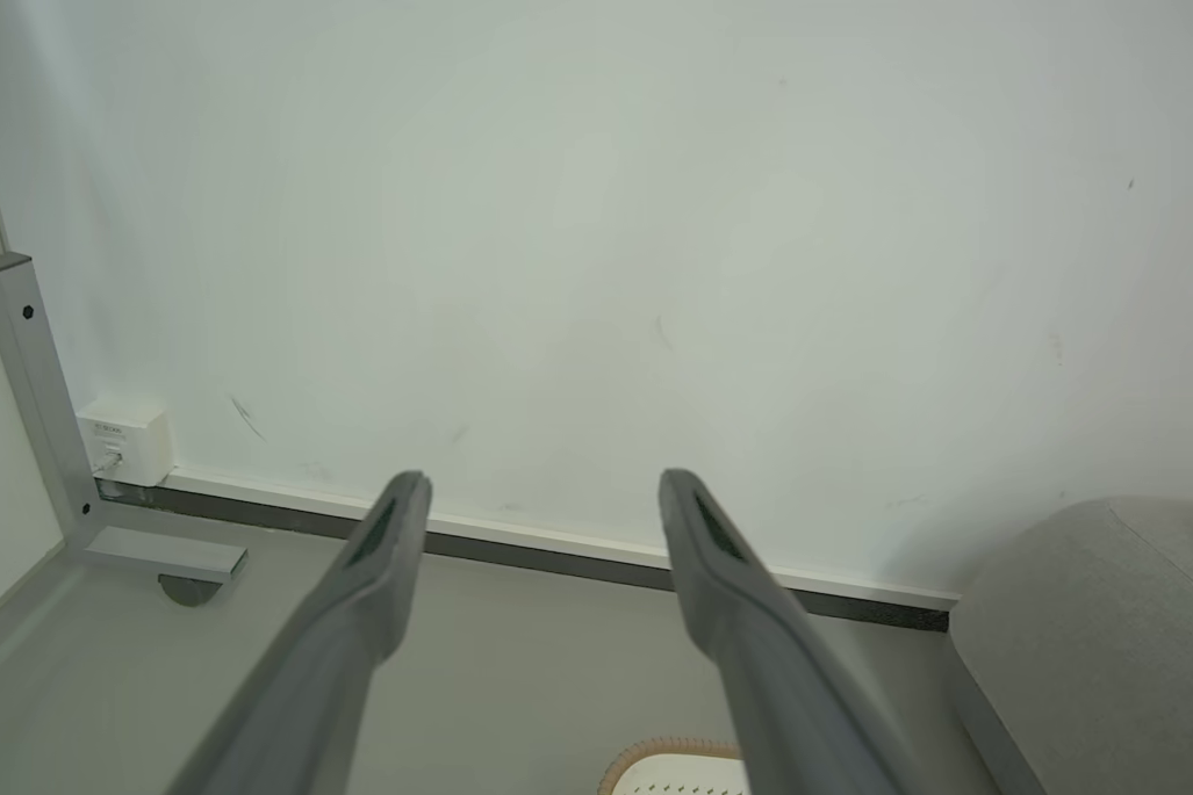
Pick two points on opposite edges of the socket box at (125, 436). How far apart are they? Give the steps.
Physical span ≈ 10.0 cm
Edges: (125, 403), (125, 483)
Apparent span = 483 − 403 = 80 px
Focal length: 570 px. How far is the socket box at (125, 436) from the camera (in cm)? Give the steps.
Depth = focal length × physical span ÷ apparent span = 570 × 10.0 ÷ 80 = 71.2 cm
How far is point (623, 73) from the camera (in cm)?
49.1
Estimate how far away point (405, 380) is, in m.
0.653
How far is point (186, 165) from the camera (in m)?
0.548
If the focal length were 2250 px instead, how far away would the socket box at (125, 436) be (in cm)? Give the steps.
Depth = focal length × physical span ÷ apparent span = 2250 × 10.0 ÷ 80 = 281.2 cm
